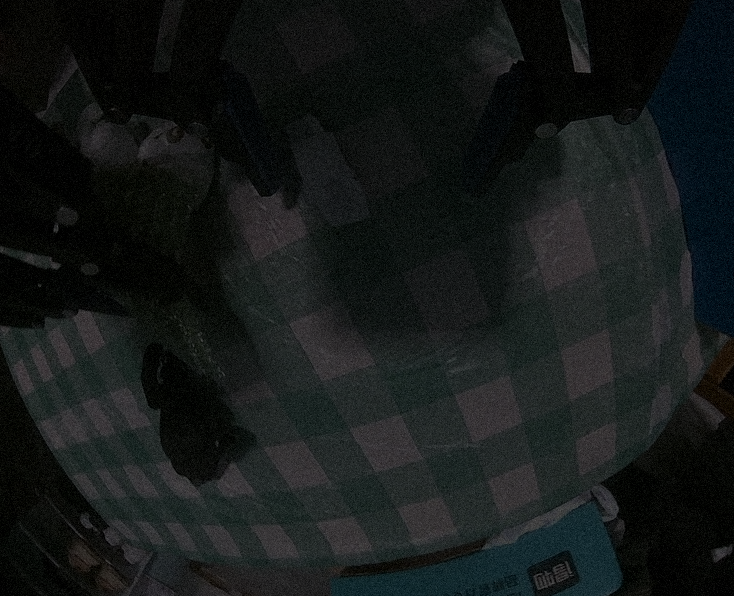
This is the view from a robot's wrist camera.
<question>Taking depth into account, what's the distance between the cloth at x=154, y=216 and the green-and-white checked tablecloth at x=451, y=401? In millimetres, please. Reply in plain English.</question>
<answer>Straight-line distance, the cloth at x=154, y=216 to the green-and-white checked tablecloth at x=451, y=401: 162 millimetres.</answer>
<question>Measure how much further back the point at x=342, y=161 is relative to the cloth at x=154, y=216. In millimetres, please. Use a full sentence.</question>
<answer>Subtracting the depth of the cloth at x=154, y=216 from that of the point at x=342, y=161 gives 23 millimetres.</answer>
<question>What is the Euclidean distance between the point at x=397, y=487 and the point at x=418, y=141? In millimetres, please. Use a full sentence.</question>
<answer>The direct distance between the point at x=397, y=487 and the point at x=418, y=141 works out to 188 millimetres.</answer>
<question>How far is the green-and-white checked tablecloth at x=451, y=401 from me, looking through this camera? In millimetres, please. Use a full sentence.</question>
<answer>The green-and-white checked tablecloth at x=451, y=401 lies at roughly 149 millimetres from the camera.</answer>
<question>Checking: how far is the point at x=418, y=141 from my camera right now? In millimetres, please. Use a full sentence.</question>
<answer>The z-distance from the camera to the point at x=418, y=141 is 118 millimetres.</answer>
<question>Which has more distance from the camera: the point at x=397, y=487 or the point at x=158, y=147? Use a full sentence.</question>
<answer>Measured from the camera, the farther of the point at x=158, y=147 and the point at x=397, y=487 is the point at x=397, y=487.</answer>
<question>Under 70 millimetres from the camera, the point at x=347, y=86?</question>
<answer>no</answer>
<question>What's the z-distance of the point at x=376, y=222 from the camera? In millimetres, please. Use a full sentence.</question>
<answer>Relative to the camera, the point at x=376, y=222 sits at a depth of 131 millimetres.</answer>
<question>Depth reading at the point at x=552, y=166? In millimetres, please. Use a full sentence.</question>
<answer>The camera is separated from the point at x=552, y=166 by 109 millimetres.</answer>
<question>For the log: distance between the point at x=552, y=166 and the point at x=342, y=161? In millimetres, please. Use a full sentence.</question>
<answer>Going straight from the point at x=552, y=166 to the point at x=342, y=161 covers 94 millimetres.</answer>
